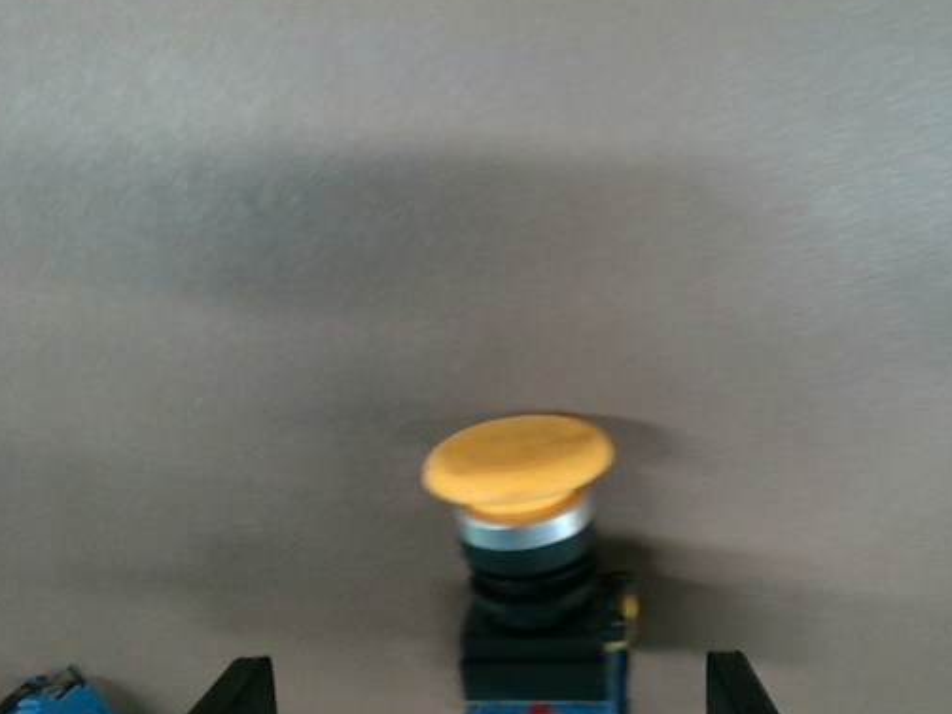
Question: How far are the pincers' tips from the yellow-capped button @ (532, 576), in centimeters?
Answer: ~3.1 centimeters

